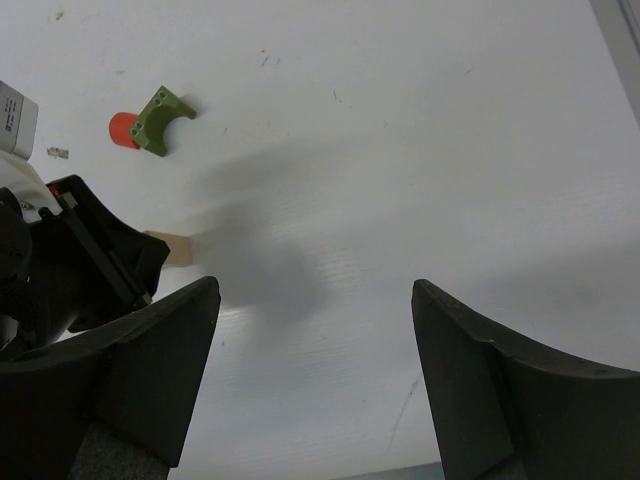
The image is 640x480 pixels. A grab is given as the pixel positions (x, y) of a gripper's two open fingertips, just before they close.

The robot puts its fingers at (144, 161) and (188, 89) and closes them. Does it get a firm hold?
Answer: Yes

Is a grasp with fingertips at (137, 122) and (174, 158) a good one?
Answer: Yes

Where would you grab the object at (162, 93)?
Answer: [[146, 155], [184, 95]]

